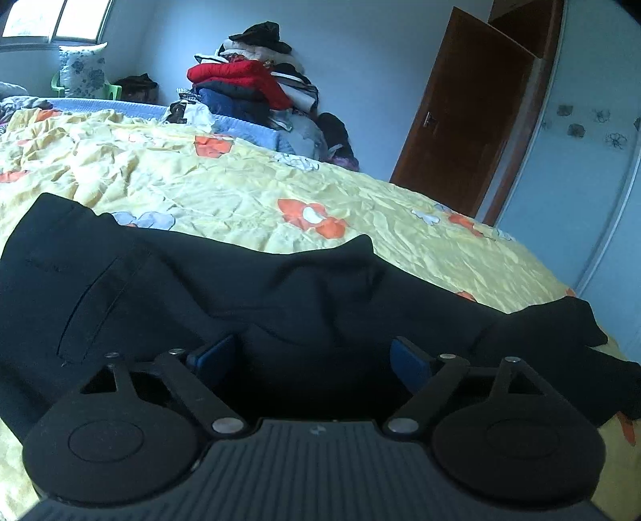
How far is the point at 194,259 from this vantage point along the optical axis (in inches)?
7.83

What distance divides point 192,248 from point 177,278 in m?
0.043

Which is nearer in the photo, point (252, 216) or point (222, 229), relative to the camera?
point (222, 229)

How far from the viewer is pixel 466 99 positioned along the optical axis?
2012 mm

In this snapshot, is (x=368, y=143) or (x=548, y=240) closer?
(x=548, y=240)

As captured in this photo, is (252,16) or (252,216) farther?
(252,16)

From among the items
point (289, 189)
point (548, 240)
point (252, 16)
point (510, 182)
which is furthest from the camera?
point (252, 16)

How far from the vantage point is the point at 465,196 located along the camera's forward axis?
7.948ft

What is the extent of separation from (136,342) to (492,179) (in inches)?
112.81

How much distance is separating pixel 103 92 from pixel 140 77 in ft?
2.116

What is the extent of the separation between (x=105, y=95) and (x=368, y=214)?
88.05 inches

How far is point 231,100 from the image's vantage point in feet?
4.951

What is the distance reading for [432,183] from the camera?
2405 mm

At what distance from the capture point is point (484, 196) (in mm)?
2368

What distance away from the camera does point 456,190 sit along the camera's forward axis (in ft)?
7.906

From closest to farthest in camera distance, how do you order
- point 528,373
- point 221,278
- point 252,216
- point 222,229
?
point 528,373 → point 221,278 → point 222,229 → point 252,216

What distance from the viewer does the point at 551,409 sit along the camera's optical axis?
2.11 inches

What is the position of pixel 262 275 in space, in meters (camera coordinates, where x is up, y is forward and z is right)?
(-0.004, 0.213, -0.039)

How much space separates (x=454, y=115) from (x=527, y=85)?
0.856m

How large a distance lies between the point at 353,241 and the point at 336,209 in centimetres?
15.0

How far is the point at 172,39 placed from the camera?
1.841 metres

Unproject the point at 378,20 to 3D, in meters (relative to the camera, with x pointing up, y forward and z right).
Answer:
(2.037, 1.776, 0.507)

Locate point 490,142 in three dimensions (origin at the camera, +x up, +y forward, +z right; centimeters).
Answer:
(111.7, 215.0, 153.6)
